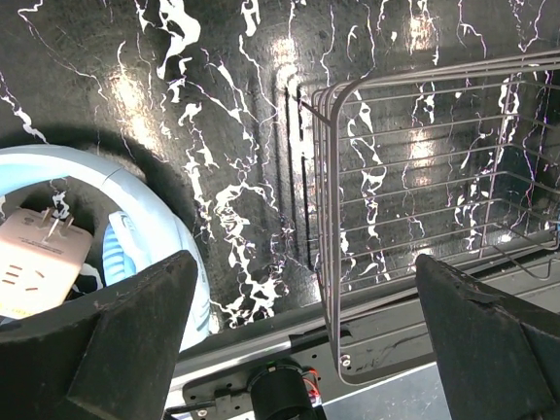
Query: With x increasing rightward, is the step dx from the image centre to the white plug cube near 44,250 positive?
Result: No
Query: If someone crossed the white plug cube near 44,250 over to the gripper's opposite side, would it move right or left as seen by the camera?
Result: Right
